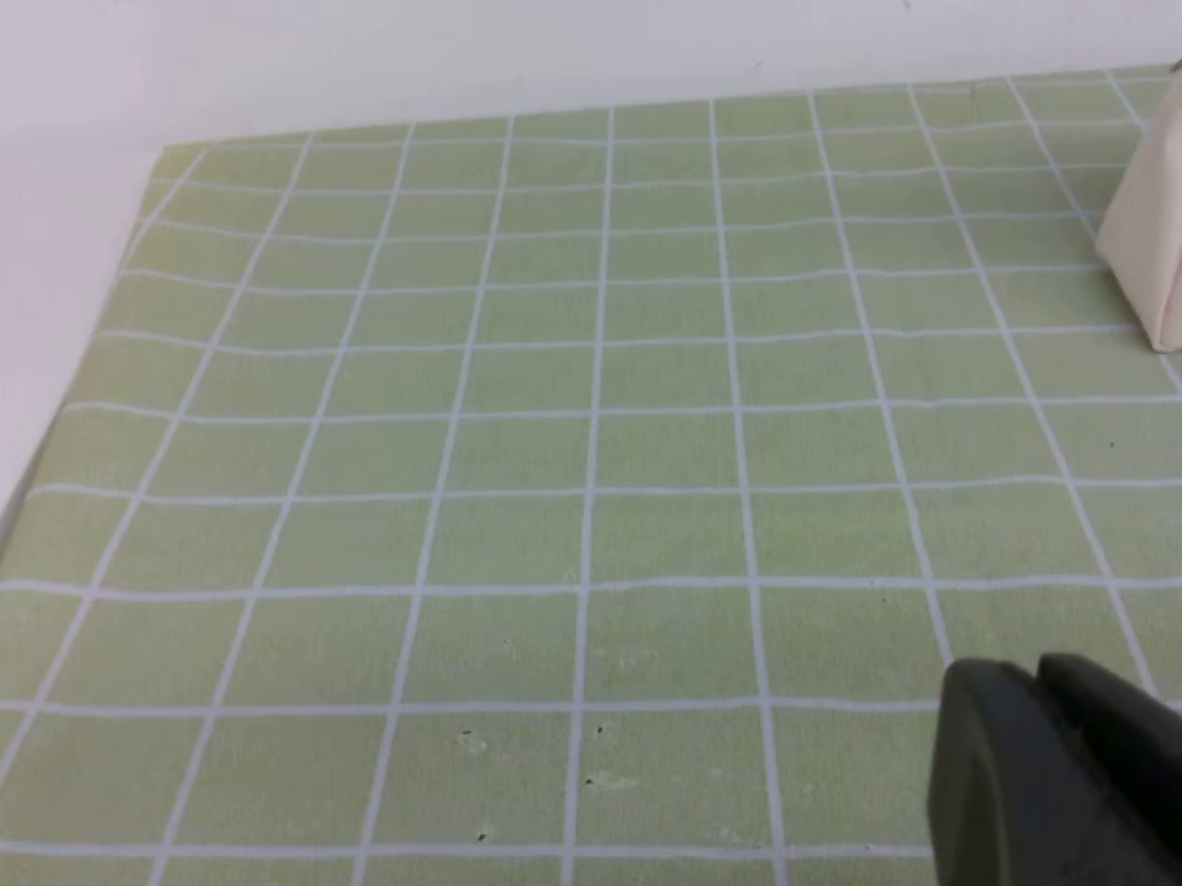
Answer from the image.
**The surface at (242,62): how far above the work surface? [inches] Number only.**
1.2

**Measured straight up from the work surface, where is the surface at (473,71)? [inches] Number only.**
0.6

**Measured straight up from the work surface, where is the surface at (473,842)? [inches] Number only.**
0.0

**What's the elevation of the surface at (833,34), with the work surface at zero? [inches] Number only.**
0.8

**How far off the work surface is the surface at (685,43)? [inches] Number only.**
0.9

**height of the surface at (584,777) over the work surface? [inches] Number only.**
0.0

